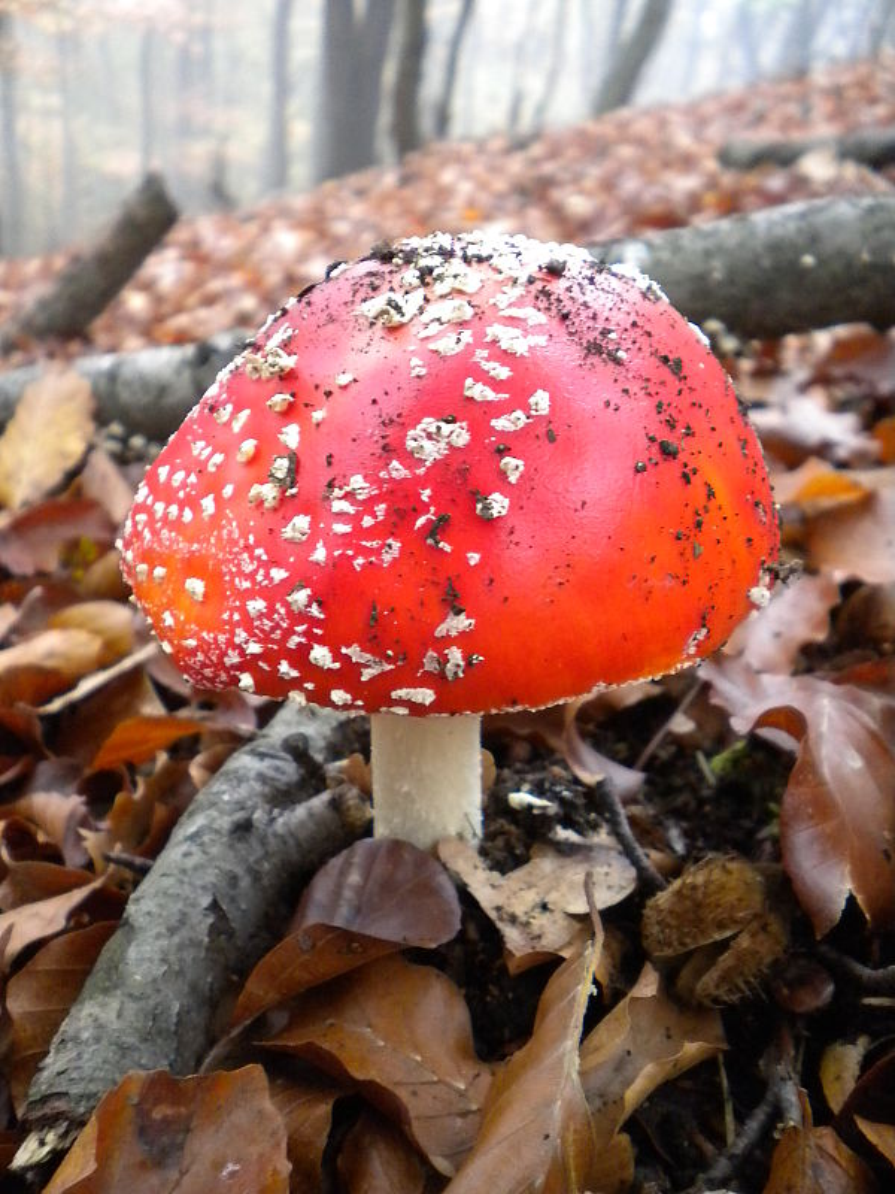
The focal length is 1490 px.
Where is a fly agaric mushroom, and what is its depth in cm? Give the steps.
Location: (454, 506)
Edge pixels: (136, 596), (745, 421)
Span in pixels = sqrt((745 - 136)**2 + (596 - 421)**2) = 634 px
Actual span ~ 8.7 cm
Distance from the camera = focal length * actual span / span in pixels = 1490 * 8.7 / 634 = 20.4 cm
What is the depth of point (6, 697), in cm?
30.2
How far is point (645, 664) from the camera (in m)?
0.20
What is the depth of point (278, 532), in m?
0.20
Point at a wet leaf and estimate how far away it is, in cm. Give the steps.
Location: (355, 921)
Edge pixels: (233, 1014), (439, 864)
Span in pixels = sqrt((439 - 233)**2 + (1014 - 864)**2) = 255 px
Actual span ~ 4.0 cm
Distance from the camera = focal length * actual span / span in pixels = 1490 * 4.0 / 255 = 23.4 cm
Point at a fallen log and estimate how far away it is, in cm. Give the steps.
Location: (194, 924)
Edge pixels: (20, 1170), (342, 718)
Span in pixels = sqrt((342 - 20)**2 + (1170 - 718)**2) = 555 px
Actual span ~ 8.8 cm
Distance from the camera = focal length * actual span / span in pixels = 1490 * 8.8 / 555 = 23.6 cm
